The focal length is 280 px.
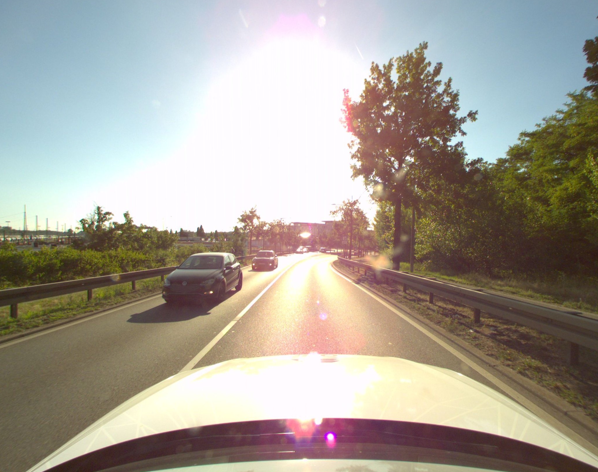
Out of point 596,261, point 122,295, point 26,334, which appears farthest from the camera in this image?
point 596,261

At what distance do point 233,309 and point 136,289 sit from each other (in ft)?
15.1

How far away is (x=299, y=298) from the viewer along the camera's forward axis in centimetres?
862

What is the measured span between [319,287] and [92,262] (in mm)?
10754

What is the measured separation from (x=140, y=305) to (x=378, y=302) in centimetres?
673

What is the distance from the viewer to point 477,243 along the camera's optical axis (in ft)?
51.1

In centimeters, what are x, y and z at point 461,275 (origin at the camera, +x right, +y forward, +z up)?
(873, 1468, -211)

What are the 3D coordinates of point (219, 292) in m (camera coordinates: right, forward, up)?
(-2.41, 8.72, -1.72)

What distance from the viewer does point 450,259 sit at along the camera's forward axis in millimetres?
17942

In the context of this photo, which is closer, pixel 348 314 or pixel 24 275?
pixel 348 314

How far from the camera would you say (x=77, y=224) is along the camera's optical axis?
1821 cm

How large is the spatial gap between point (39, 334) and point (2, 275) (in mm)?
6671

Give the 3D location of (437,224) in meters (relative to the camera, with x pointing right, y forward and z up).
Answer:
(8.38, 16.68, 0.69)

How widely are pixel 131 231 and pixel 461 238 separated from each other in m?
22.0

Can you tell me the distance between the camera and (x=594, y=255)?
13.7 m

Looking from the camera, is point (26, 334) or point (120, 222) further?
point (120, 222)

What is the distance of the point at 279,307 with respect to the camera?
24.2ft

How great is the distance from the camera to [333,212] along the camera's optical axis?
23757mm

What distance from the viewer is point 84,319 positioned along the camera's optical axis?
654cm

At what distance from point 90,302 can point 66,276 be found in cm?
591

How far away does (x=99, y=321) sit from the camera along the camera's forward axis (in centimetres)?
629

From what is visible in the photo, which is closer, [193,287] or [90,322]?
[90,322]

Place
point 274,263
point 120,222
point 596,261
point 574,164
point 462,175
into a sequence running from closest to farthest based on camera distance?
point 462,175
point 596,261
point 574,164
point 120,222
point 274,263
